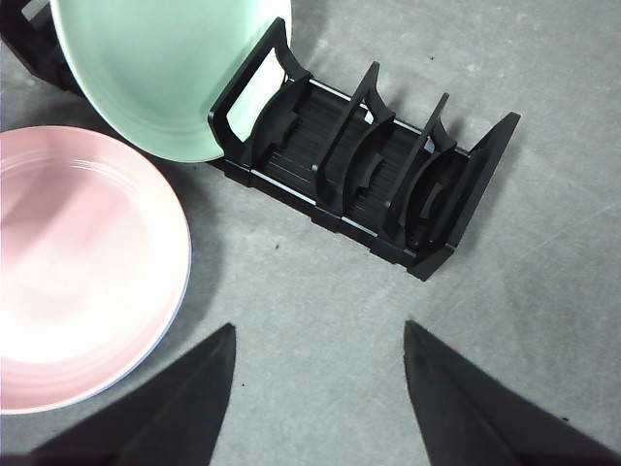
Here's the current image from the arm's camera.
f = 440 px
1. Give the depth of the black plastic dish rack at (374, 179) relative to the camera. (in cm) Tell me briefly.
About 33.6 centimetres from the camera.
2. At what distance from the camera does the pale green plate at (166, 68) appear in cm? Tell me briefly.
Around 32.1 centimetres.
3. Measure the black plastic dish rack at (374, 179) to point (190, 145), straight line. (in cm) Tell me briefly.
About 14.1 centimetres.
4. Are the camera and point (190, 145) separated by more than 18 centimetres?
Yes
